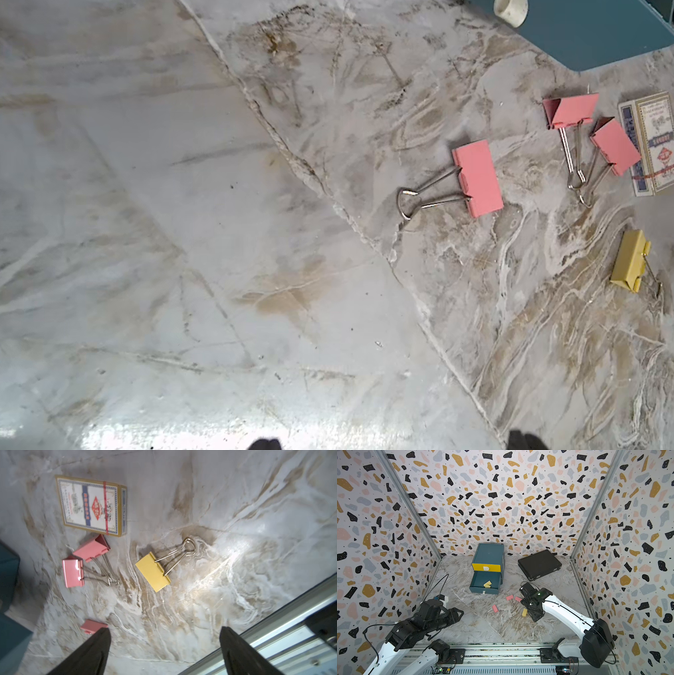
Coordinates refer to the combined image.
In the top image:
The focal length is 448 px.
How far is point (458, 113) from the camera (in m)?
0.342
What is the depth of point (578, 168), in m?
0.407
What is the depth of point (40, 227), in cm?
21.6
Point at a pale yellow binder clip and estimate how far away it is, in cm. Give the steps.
Location: (631, 262)
Endpoints: (624, 287), (640, 230)
Apparent span = √((640 - 624)² + (287 - 230)²) = 59 px
Actual span ≈ 5.2 cm
Distance = focal length · actual span / apparent span = 448 · 5.2 / 59 = 39.5 cm
